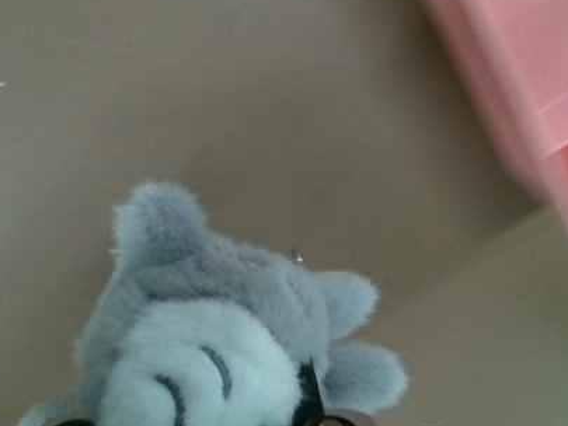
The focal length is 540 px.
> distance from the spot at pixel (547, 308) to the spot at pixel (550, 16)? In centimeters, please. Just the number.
23.7
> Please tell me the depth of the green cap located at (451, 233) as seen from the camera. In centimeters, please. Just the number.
not in view
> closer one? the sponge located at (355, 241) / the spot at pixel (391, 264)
no sponge in view
